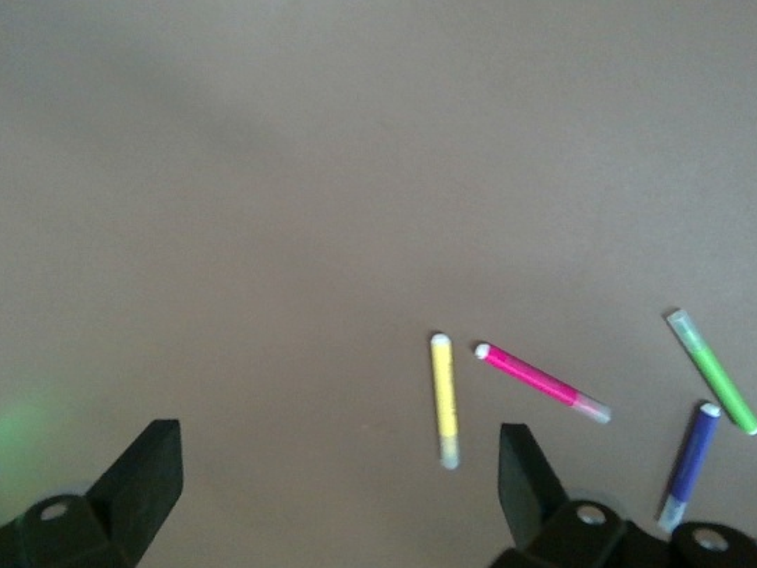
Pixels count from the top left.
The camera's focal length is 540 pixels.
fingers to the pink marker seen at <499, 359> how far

about 33.3 cm

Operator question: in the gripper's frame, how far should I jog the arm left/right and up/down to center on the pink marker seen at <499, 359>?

right 11.9 cm, down 6.0 cm

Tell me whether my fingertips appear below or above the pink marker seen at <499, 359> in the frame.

below

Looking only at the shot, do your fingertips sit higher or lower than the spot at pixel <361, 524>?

higher

